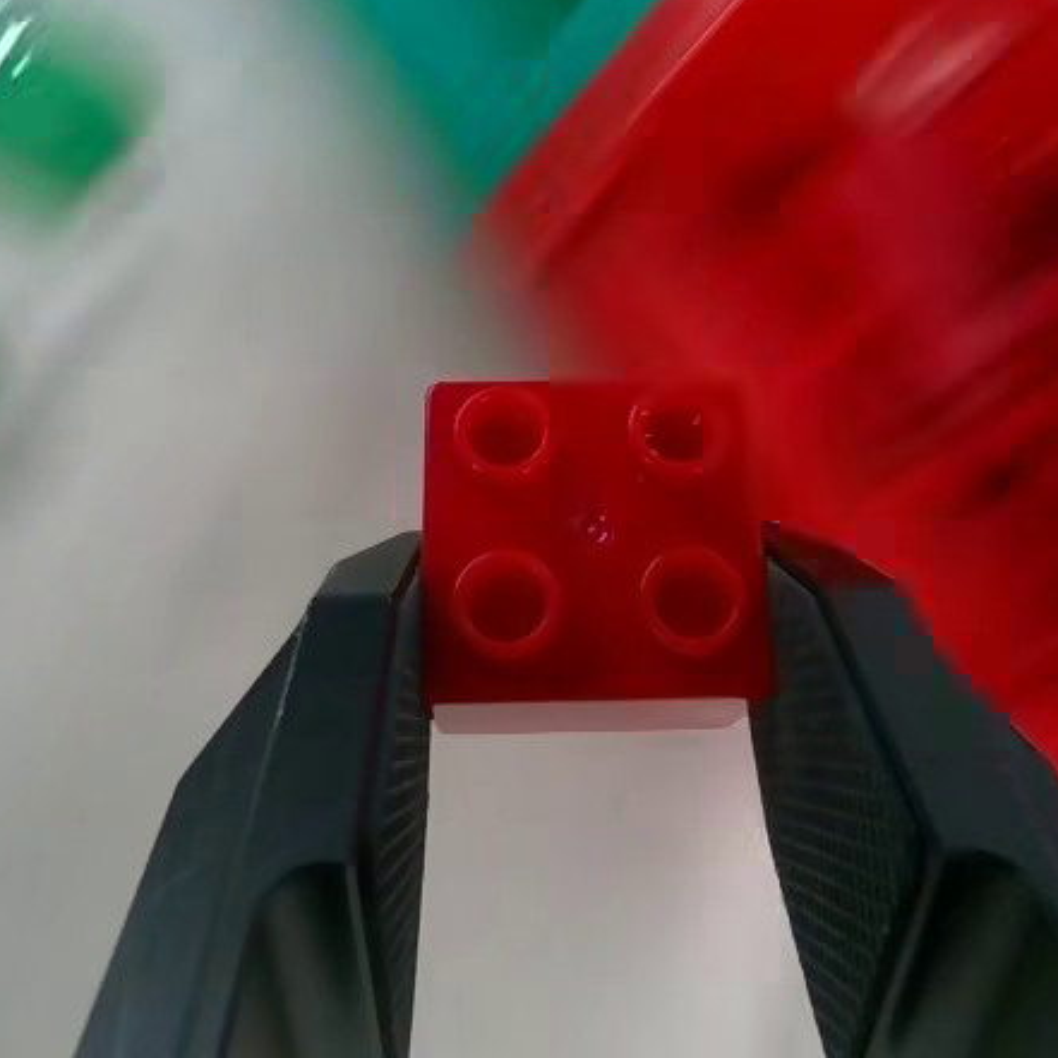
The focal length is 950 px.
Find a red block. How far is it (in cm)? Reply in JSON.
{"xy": [588, 517], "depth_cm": 8.8}
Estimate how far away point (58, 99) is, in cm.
20.2
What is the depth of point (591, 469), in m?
0.090
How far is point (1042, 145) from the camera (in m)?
0.174
